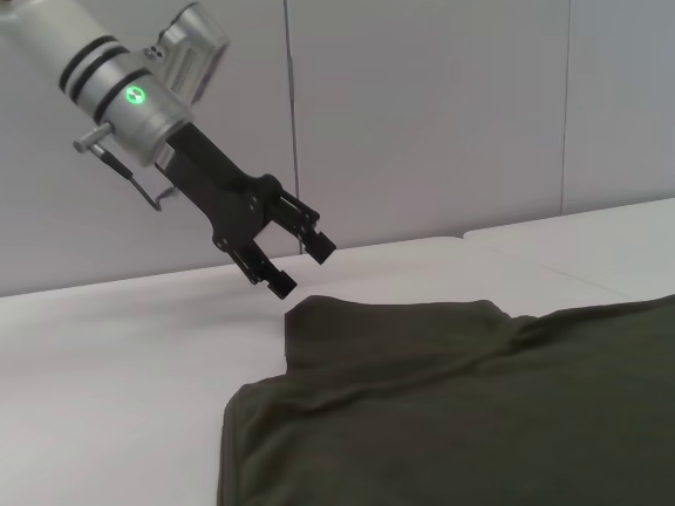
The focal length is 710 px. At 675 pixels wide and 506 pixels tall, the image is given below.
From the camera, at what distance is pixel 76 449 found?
1.468ft

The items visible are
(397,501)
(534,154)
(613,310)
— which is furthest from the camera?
(534,154)

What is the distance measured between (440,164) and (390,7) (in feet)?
0.679

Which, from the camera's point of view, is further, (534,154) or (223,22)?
(534,154)

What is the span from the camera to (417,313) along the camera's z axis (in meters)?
0.637

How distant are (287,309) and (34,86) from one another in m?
0.343

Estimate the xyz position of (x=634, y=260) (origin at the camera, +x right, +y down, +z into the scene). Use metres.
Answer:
(0.324, 0.008, 0.771)

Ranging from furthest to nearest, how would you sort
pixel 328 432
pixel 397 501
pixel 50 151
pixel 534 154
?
1. pixel 534 154
2. pixel 50 151
3. pixel 328 432
4. pixel 397 501

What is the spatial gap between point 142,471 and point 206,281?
1.241 feet

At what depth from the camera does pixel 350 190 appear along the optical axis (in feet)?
2.905

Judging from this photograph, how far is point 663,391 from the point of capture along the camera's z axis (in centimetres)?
45.7

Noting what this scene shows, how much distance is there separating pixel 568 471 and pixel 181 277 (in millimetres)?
528

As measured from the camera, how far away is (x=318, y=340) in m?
0.589

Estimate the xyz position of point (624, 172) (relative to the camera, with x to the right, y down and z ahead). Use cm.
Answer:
(42.8, -12.0, 105.3)

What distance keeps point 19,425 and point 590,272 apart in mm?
548

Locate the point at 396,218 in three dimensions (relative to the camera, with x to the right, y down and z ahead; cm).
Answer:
(7.7, -4.5, 92.0)

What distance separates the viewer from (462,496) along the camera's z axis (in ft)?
1.177

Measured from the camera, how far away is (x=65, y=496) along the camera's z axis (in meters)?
0.400

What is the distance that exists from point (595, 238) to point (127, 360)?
23.14 inches

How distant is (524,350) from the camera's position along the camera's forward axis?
540mm

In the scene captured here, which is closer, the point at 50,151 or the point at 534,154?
the point at 50,151

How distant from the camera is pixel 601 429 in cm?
41.6

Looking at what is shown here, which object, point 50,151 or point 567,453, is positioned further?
point 50,151
